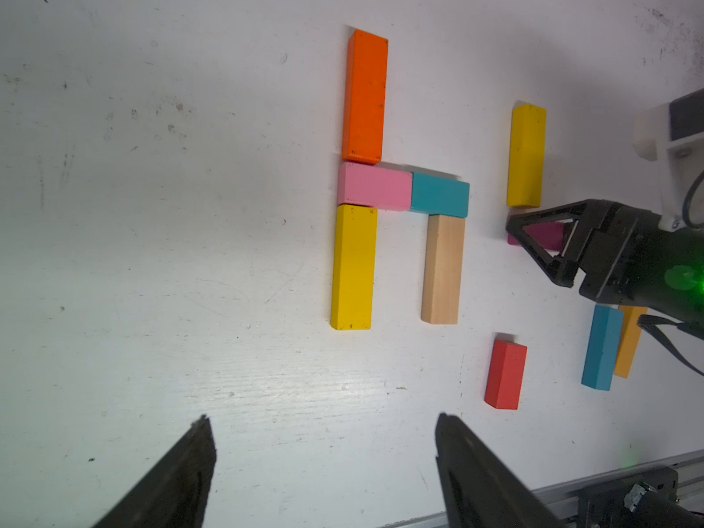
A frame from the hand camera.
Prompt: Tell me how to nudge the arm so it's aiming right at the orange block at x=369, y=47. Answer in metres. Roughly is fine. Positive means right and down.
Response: [0.03, -0.12]

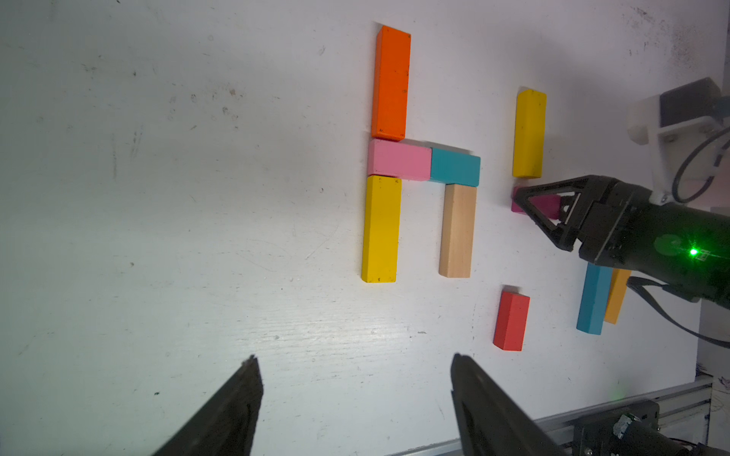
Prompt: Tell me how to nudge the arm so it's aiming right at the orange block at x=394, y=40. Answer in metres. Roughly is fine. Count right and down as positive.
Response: [0.03, -0.12]

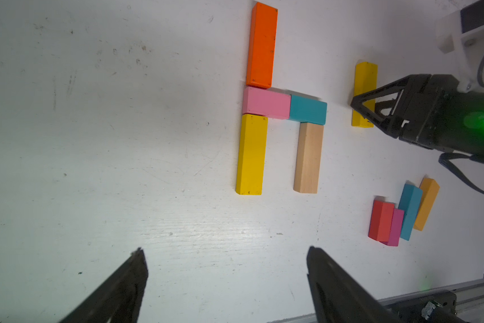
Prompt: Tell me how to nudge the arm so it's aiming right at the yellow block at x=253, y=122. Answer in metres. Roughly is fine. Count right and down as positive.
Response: [0.03, -0.01]

